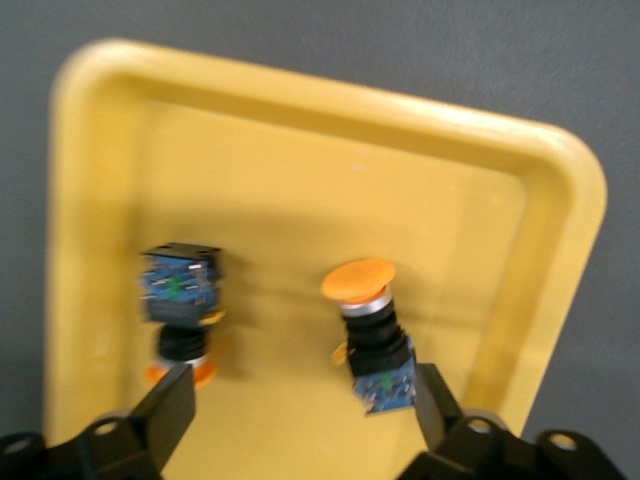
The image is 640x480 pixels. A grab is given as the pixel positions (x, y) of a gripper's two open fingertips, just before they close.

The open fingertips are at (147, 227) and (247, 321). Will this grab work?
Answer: Yes

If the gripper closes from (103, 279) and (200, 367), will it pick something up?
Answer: No

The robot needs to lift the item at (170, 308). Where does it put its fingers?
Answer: [[144, 262], [235, 346]]

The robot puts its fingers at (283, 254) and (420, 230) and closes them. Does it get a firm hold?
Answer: No

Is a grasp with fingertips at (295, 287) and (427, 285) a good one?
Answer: Yes

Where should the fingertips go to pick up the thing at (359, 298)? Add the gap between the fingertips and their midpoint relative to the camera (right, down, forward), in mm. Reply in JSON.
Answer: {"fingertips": [[301, 281], [429, 363]], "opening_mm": 88, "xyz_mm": [25, 47, 222]}

